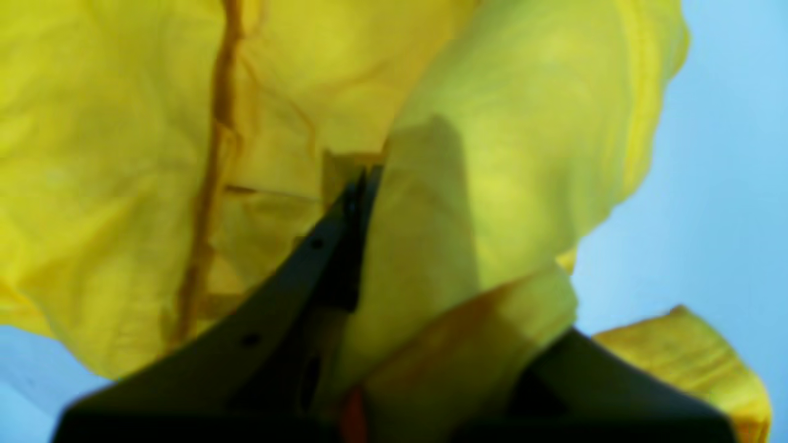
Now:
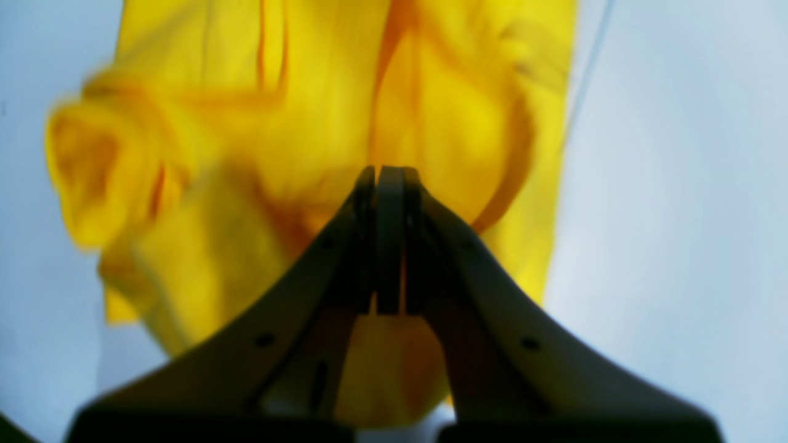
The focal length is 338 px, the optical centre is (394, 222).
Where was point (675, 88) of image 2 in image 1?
out of view
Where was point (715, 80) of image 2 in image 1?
out of view
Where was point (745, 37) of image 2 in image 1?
out of view
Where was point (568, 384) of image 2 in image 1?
on the gripper
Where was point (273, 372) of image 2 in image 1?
on the gripper
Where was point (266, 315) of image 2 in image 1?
on the gripper
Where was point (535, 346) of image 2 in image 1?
on the gripper
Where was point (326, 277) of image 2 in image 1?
on the gripper
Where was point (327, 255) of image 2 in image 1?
on the gripper
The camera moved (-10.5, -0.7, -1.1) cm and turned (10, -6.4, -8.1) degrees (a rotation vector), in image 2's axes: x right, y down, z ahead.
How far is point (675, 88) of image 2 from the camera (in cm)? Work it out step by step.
Same point in image 1: out of view, so can't triangulate
Estimated depth ~ 17.4 cm
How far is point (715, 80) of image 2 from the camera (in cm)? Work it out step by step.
Same point in image 1: out of view, so can't triangulate
Estimated depth ~ 17.4 cm
